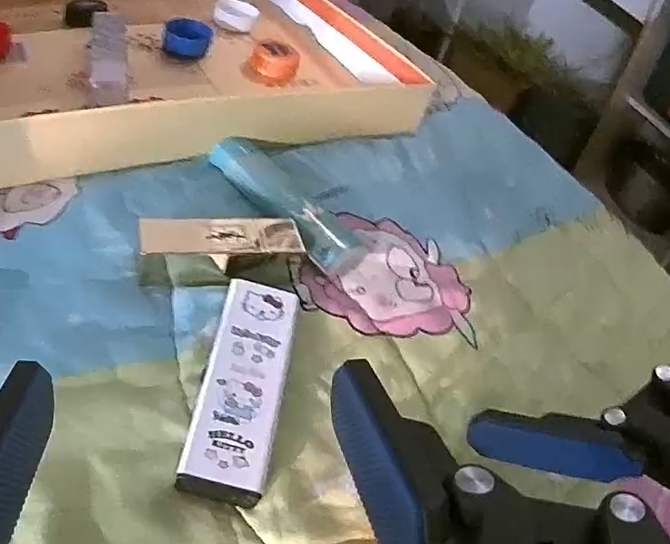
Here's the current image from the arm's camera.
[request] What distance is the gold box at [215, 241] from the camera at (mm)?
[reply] 193 millimetres
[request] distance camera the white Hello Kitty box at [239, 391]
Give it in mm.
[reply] 164 millimetres
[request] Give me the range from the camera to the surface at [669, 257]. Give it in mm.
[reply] 1130 millimetres
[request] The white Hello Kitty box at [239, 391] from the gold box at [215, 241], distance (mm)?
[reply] 57 millimetres
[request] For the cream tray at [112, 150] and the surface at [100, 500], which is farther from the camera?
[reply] the cream tray at [112, 150]
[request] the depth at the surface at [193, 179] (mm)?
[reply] 235 millimetres
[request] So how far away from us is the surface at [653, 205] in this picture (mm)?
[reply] 1190 millimetres
